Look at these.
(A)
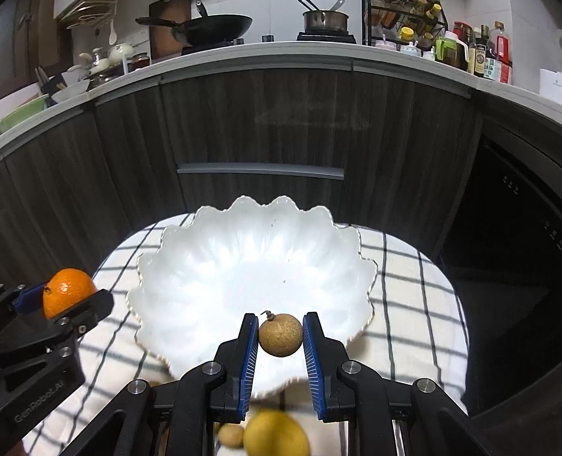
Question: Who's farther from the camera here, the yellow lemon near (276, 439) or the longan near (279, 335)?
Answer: yellow lemon

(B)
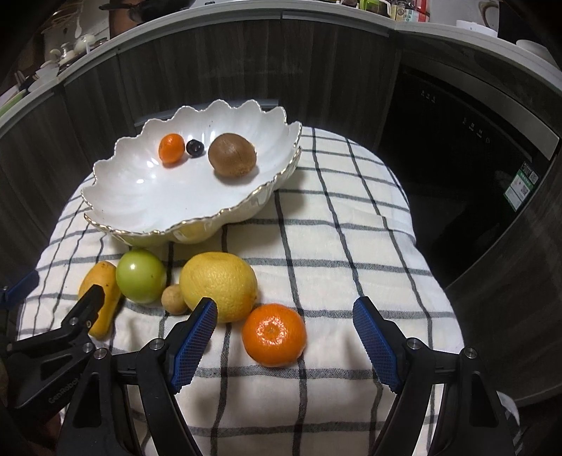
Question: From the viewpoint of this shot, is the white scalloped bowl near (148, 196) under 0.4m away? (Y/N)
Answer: Y

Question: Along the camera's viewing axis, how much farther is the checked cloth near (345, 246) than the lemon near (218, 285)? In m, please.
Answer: 0.082

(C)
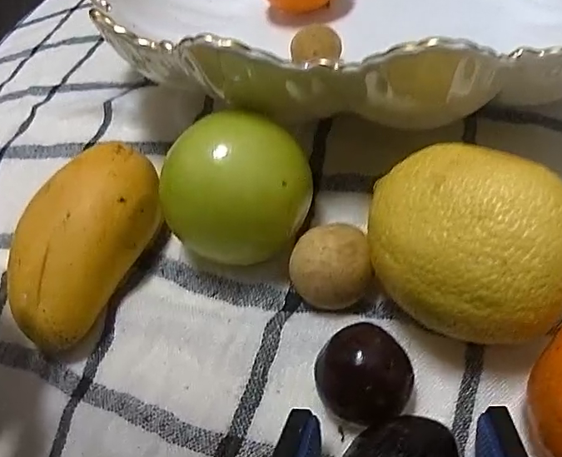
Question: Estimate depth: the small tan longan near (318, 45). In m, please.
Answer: 0.210

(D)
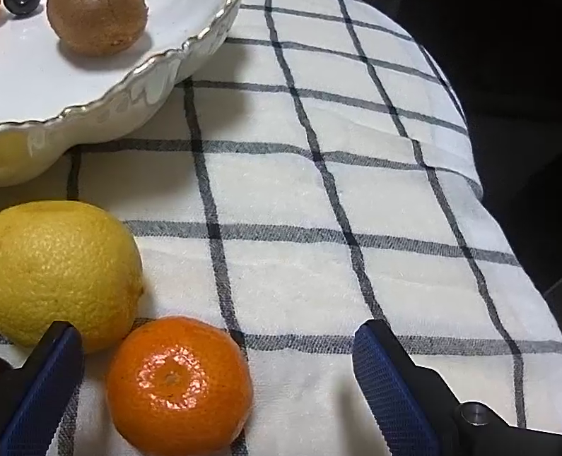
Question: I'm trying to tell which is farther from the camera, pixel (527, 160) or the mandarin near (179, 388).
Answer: pixel (527, 160)

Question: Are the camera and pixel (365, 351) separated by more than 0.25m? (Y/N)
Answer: N

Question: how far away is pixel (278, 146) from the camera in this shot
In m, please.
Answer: 0.224

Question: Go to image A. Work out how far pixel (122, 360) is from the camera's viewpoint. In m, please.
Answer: 0.235

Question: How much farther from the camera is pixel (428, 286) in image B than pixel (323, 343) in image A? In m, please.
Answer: 0.098

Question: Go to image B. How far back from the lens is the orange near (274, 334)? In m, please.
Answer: 0.129

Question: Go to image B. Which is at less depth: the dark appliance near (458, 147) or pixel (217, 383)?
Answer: pixel (217, 383)

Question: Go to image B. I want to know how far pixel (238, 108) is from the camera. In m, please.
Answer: 0.316

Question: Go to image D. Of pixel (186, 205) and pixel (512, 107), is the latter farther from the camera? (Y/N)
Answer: Y

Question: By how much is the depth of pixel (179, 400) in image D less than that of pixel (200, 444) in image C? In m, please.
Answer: 0.025

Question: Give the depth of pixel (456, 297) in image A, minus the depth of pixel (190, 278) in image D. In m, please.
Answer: 0.127

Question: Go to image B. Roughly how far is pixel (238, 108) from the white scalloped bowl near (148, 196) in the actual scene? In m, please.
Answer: 0.197

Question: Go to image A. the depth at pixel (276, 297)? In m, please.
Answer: 0.311

